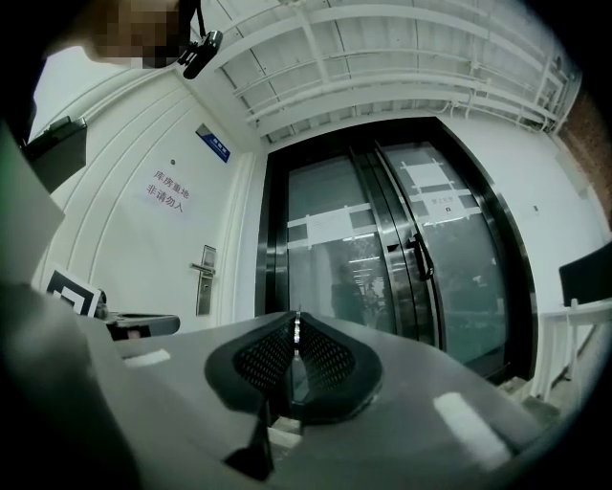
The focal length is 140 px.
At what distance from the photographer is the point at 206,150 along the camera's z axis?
65.9cm

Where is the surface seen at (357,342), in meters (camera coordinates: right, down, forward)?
(0.024, 0.046, 0.056)

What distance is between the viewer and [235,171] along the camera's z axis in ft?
2.97

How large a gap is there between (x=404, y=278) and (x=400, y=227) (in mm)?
318

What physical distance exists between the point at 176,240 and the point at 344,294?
0.89 meters

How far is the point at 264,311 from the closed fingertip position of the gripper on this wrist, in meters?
0.82

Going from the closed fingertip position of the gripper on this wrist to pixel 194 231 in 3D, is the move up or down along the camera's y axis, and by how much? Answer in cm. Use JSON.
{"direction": "up", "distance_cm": 10.3}

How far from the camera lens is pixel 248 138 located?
1.06 meters

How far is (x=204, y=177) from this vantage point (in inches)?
25.55

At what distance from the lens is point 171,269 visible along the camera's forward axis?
44.5 centimetres

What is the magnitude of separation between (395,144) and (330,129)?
0.66 metres

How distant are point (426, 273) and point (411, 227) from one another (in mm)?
289

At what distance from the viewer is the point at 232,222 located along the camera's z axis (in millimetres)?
782

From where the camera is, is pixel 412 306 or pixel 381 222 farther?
pixel 381 222

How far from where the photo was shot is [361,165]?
1076mm

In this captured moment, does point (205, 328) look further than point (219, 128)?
No

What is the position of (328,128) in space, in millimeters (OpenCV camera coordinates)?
(248, -1172, 1258)

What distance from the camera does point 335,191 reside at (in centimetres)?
108.7

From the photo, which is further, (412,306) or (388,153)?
(388,153)

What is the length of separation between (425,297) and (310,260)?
28.64 inches

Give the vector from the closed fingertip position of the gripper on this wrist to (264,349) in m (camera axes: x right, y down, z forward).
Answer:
(-0.013, 0.002, -0.045)

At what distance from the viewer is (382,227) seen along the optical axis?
2.756 feet

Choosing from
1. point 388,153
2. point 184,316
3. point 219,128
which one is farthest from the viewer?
point 388,153

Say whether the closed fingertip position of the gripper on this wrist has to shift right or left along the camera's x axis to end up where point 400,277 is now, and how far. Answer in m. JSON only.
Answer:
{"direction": "right", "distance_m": 0.548}

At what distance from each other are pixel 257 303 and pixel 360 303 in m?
0.62

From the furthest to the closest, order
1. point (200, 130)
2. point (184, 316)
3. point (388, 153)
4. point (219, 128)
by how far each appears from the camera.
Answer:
point (388, 153), point (219, 128), point (200, 130), point (184, 316)

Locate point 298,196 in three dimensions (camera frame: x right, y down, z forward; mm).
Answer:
(-49, -385, 1194)
